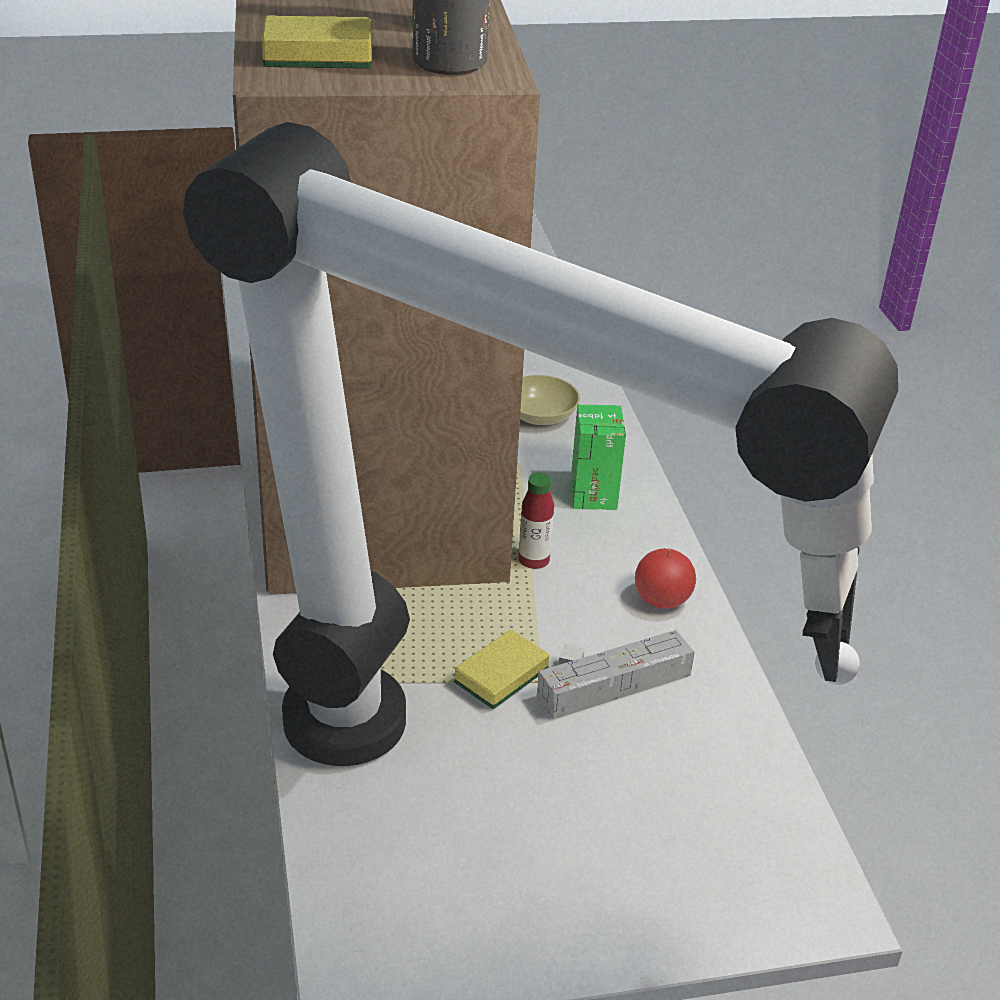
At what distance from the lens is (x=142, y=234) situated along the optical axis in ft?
10.227

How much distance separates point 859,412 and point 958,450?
107.65 inches

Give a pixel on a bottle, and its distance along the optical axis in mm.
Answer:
(536,522), 1877 mm

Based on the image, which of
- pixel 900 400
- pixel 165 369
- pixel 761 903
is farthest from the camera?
pixel 900 400

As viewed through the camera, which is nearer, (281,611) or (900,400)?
(281,611)

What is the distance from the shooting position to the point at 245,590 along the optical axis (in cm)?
315.1

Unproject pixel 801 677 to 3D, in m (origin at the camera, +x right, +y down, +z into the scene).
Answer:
(0.622, 0.366, 3.008)

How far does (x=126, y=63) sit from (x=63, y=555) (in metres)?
4.364

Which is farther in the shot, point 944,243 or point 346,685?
point 944,243

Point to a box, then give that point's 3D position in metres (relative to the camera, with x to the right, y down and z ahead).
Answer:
(614, 674), at (0.134, 0.205, 1.710)

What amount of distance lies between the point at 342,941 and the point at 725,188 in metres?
3.896

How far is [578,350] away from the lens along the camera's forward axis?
121.7 centimetres

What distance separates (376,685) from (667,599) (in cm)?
41.5

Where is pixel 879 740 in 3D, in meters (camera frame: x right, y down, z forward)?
(0.748, 0.474, 2.873)

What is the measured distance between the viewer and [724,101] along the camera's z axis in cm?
556.2

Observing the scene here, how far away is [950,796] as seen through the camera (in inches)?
108.76

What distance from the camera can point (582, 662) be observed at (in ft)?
5.657

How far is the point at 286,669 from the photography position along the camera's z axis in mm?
1582

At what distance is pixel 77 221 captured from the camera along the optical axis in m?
3.071
